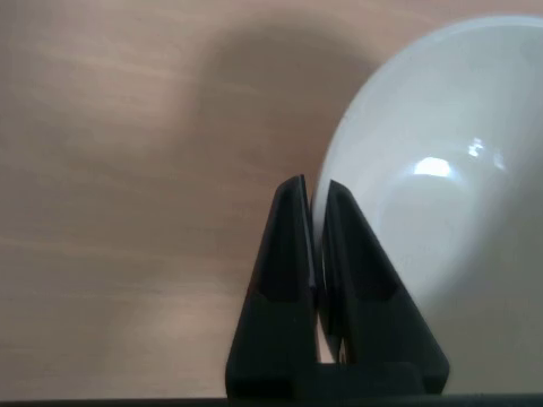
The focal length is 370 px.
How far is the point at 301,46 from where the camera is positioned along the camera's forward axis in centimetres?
17.0

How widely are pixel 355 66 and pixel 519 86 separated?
0.237ft

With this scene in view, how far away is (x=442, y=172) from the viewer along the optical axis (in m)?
0.161

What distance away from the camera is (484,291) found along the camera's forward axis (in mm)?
158

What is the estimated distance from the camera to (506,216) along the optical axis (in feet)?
0.517

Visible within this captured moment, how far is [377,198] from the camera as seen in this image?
0.513 ft

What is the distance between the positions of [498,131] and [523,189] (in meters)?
0.029

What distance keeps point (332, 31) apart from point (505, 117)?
8.7 cm

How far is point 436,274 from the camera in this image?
0.535 feet

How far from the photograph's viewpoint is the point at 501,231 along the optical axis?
0.158m

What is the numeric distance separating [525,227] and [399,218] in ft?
0.176

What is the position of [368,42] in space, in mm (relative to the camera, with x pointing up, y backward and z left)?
(79, -180, -48)

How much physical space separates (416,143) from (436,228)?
4.1cm

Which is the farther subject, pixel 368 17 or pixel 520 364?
pixel 368 17

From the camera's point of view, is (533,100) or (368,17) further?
(368,17)

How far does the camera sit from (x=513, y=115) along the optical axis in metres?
0.138

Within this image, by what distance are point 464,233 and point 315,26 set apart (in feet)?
0.390

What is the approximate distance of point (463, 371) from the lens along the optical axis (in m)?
0.139

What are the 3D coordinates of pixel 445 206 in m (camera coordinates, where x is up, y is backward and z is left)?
(-0.001, -0.163, -0.079)

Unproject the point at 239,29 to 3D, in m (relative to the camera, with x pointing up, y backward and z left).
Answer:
(0.078, -0.165, 0.014)
